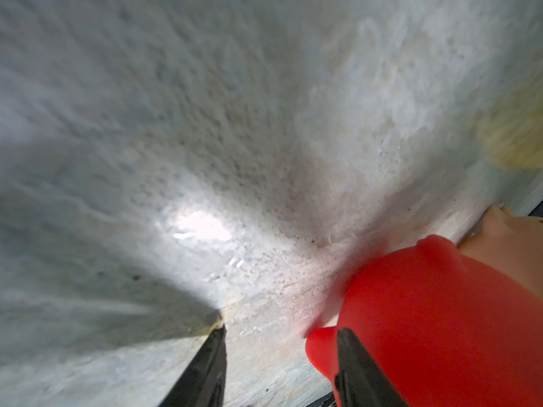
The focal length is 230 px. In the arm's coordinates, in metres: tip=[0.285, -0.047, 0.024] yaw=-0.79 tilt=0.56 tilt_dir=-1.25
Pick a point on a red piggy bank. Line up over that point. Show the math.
Red piggy bank: at (465, 342)
Where the gripper would land: (264, 303)
Gap right in the image ~ 0.059 m
Gap up in the image ~ 0.006 m, after correcting for the viewing angle (in raw pixels, the point is below the landing spot)
Image right, in the arm's axes = (cos(yaw), sin(yaw)) = (cos(-0.79), sin(-0.79)) = (0.704, -0.710)
Image up, in the arm's axes = (-sin(yaw), cos(yaw)) = (0.710, 0.704)
Move = gap right * image right + gap up * image up = 0.059 * (0.704, -0.710) + 0.006 * (0.710, 0.704) = (0.046, -0.038) m
Target = tip + move = (0.285, -0.047) + (0.046, -0.038) = (0.331, -0.085) m
Distance to move = sqrt(0.046**2 + (-0.038)**2) = 0.060 m
Lined up before the move (within 0.02 m)? 0.060 >= 0.02, so no
